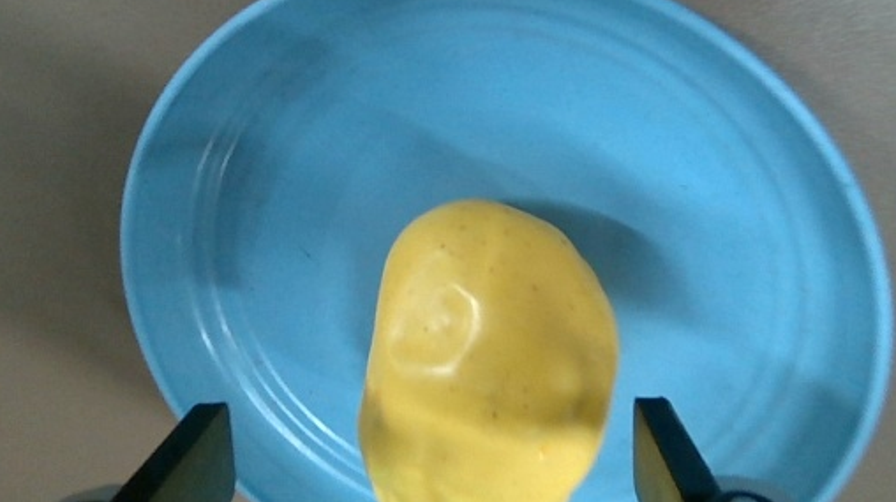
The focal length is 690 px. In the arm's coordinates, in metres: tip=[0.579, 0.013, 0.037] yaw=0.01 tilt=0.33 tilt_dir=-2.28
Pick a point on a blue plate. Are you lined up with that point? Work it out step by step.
Blue plate: pixel (394, 85)
Spot straight below the gripper: (433, 414)
Offset right in the picture ≈ -0.018 m
Offset up in the picture ≈ 0.072 m
Picture right, in the arm's axes = (cos(yaw), sin(yaw)) = (cos(0.01), sin(0.01)) = (1.000, 0.010)
Picture up, in the arm's axes = (-sin(yaw), cos(yaw)) = (-0.010, 1.000)
Move = offset right × picture right + offset up × picture up = -0.018 × (1.000, 0.010) + 0.072 × (-0.010, 1.000) = (-0.019, 0.072) m
New position = tip + move = (0.579, 0.013) + (-0.019, 0.072) = (0.560, 0.085) m
Length of the move = √((-0.019)² + 0.072²) = 0.074 m
Lined up (within 0.02 m)? 0.074 ≥ 0.02, so no
